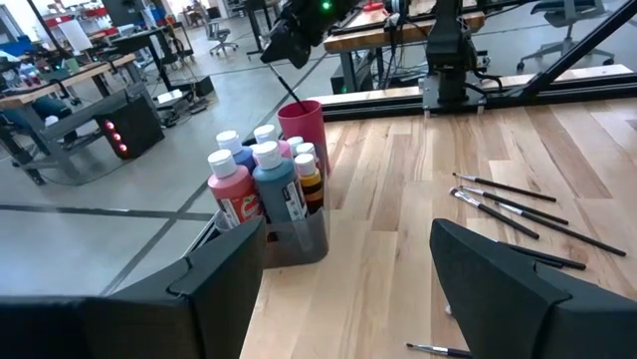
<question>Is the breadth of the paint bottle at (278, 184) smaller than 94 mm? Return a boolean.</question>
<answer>true</answer>
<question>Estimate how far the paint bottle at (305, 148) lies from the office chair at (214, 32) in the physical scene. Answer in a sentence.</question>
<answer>My estimate is 6414 mm.</answer>
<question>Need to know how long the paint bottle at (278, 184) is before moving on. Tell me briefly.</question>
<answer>Maybe 99 mm.</answer>
